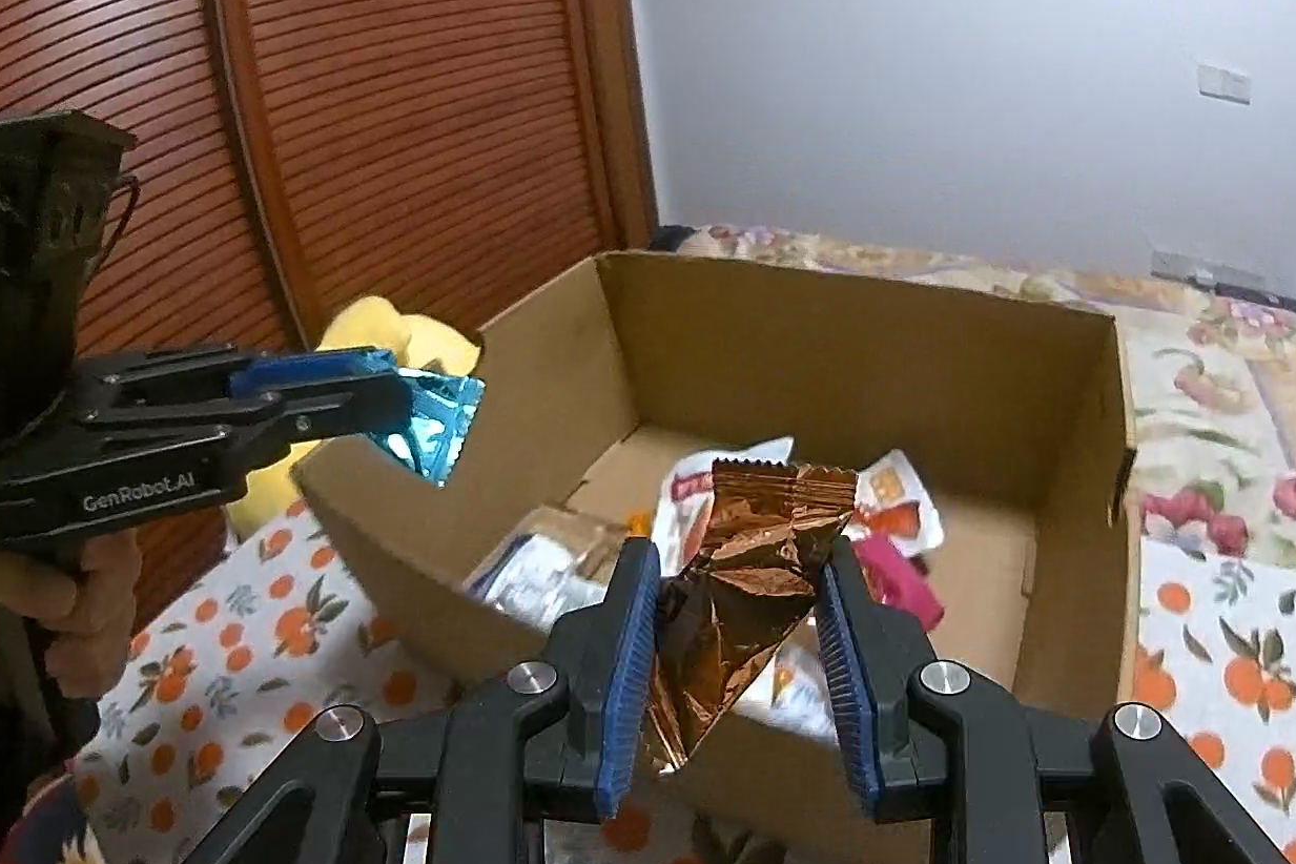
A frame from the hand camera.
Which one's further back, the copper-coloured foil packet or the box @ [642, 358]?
box
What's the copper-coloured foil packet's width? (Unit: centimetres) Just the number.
2.4
